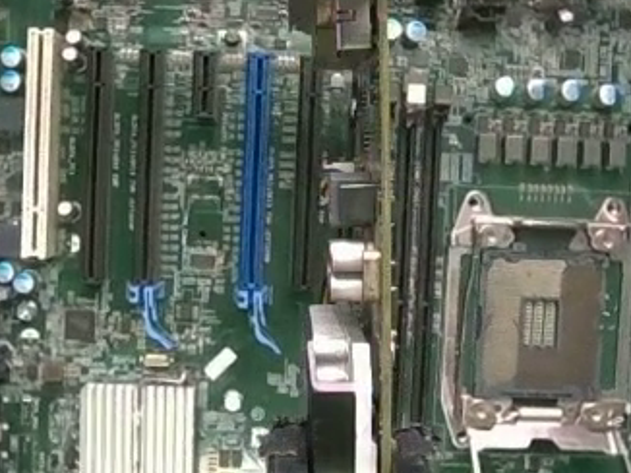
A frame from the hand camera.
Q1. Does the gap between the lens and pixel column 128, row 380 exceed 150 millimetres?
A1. Yes.

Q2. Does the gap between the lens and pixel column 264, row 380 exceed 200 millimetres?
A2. Yes.

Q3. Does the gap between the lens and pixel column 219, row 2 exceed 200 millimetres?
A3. Yes.

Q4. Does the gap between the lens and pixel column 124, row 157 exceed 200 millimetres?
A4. Yes.

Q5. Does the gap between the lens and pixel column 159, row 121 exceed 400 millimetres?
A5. No.

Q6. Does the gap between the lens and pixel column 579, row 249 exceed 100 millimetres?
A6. Yes.

